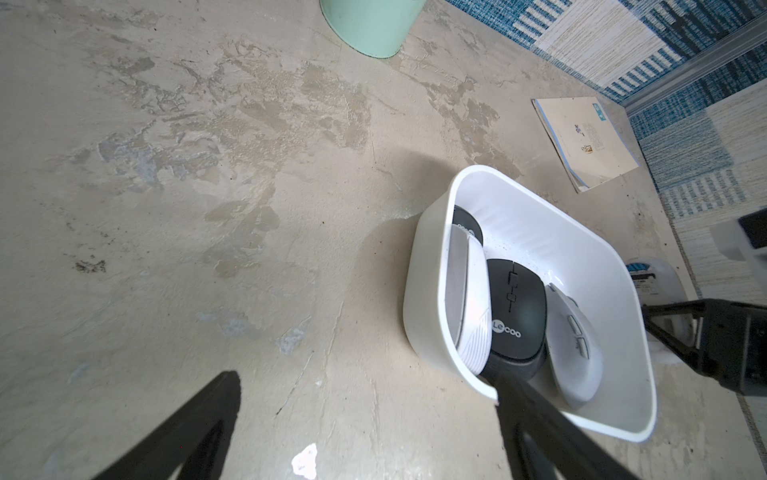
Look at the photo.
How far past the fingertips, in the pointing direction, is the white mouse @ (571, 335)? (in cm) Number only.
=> 11.6
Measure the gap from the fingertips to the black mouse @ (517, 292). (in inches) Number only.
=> 6.8
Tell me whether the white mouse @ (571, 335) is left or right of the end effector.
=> right
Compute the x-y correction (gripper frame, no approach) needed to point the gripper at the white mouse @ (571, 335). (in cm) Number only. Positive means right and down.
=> (18.3, 10.1)
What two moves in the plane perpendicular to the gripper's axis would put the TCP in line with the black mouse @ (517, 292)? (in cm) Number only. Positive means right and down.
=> (12.0, 5.1)
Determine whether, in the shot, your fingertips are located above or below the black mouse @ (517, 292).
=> below
